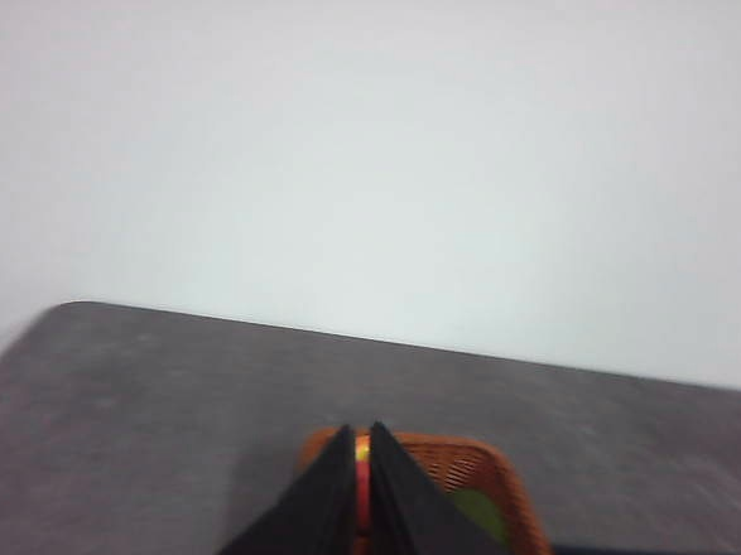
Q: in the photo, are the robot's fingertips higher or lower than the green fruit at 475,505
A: higher
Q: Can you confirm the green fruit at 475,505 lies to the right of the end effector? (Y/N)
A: Y
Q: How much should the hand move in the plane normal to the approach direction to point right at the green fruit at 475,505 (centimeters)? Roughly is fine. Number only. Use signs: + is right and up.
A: 9, -25
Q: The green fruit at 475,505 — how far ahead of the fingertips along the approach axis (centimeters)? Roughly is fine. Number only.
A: 28
